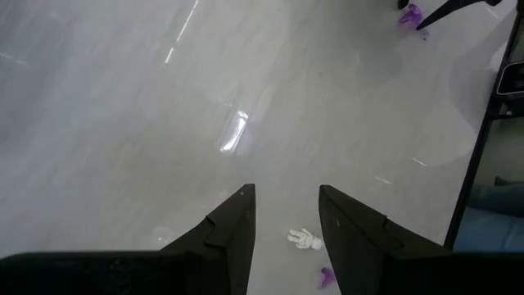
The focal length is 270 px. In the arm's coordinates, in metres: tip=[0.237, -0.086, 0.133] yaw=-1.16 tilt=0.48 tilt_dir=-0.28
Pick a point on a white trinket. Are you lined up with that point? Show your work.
White trinket: at (305, 240)
Going straight down, the gripper lands at: (228, 173)
Offset right in the image: about 0.077 m
Offset up in the image: about -0.068 m
Image right, in the arm's axes = (cos(yaw), sin(yaw)) = (cos(-1.16), sin(-1.16)) = (0.399, -0.917)
Image up, in the arm's axes = (-sin(yaw), cos(yaw)) = (0.917, 0.399)
Move = offset right * image right + offset up * image up = 0.077 * (0.399, -0.917) + (-0.068) * (0.917, 0.399) = (-0.032, -0.098) m
New position = tip + move = (0.237, -0.086) + (-0.032, -0.098) = (0.205, -0.184) m
Length of the move = sqrt((-0.032)^2 + (-0.098)^2) = 0.103 m
Lined up (within 0.02 m)? 0.103 >= 0.02, so no
